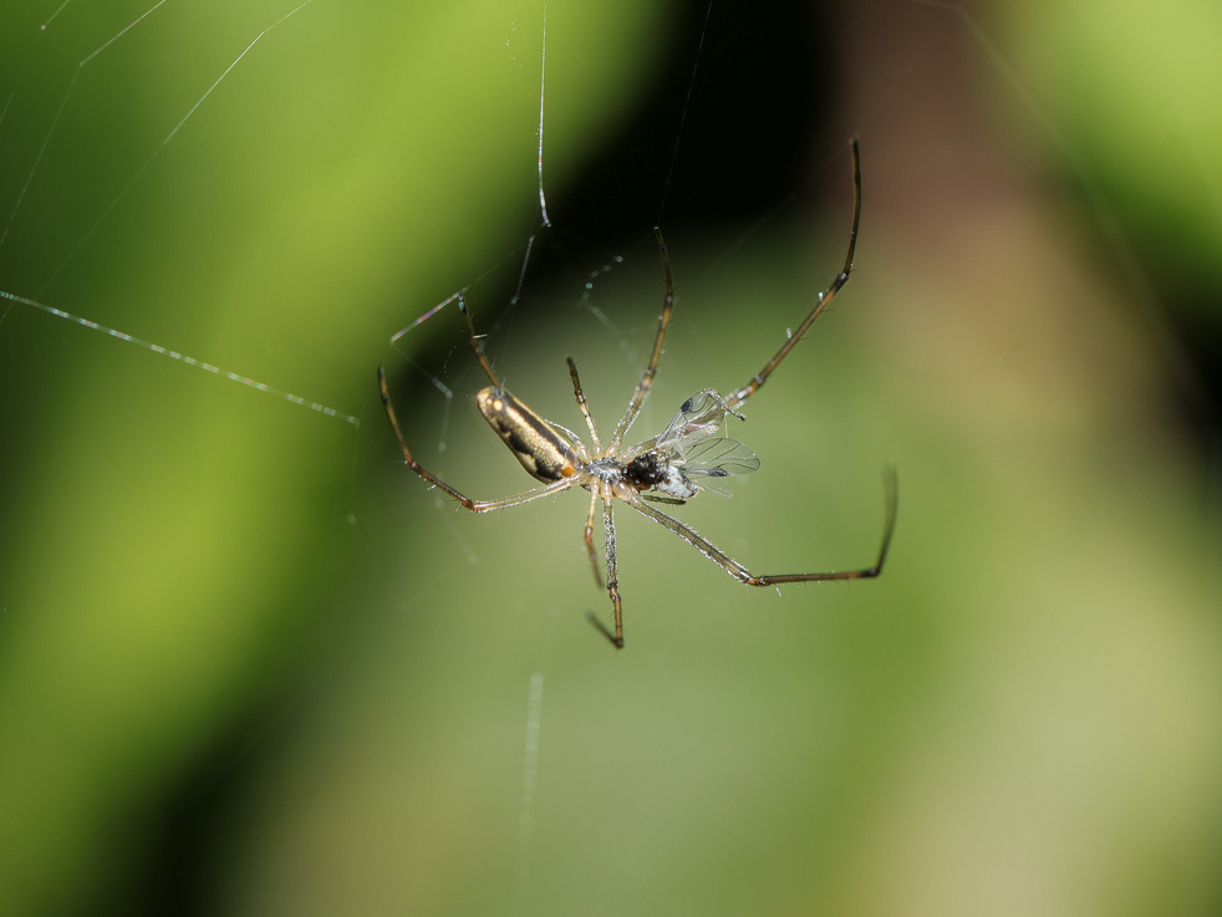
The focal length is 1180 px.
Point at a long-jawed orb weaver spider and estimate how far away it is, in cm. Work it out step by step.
Pixel: (651, 457)
Opposite edges: (408, 464), (890, 468)
Span in pixels = sqrt((890 - 408)**2 + (468 - 464)**2) = 482 px
Actual span ~ 2.6 cm
Distance from the camera = focal length * actual span / span in pixels = 1180 * 2.6 / 482 = 6.4 cm
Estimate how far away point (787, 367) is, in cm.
6.1
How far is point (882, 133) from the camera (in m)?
0.061
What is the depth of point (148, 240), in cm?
4.9
